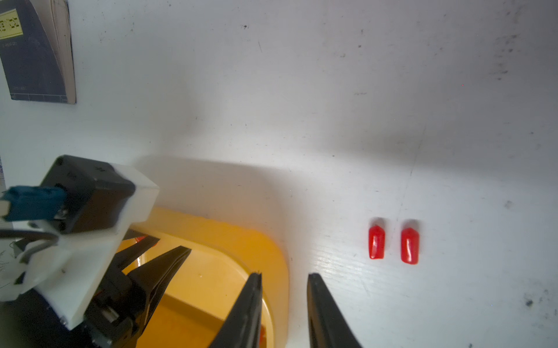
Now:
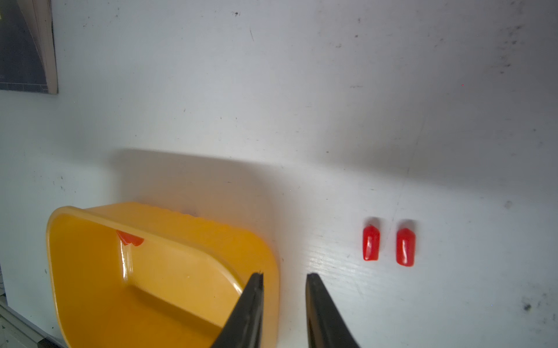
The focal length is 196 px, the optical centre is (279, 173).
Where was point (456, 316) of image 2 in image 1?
[460, 312]
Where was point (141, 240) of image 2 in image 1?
[157, 240]
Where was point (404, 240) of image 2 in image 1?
[408, 239]
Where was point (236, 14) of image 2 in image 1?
[245, 27]
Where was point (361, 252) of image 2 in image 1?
[367, 251]
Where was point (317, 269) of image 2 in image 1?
[324, 267]
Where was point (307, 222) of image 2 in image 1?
[315, 223]
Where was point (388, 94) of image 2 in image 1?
[390, 101]
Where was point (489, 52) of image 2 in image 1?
[486, 60]
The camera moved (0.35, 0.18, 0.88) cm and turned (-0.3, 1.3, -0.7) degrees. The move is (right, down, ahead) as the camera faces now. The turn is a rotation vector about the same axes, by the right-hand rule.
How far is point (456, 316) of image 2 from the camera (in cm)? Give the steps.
Same point in image 1: (460, 312)
Lens distortion: small, but non-square pixels can throw off triangulation
Depth by eye ≈ 13.8 cm
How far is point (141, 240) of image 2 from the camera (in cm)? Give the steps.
Same point in image 1: (157, 240)
Lens distortion: small
Without the rotation = (157, 240) rotated by (0.3, -1.3, 0.7) degrees = (150, 238)
Parallax in x = 150 − 141 = 9 px, too small to triangulate
Depth by eye ≈ 24.0 cm
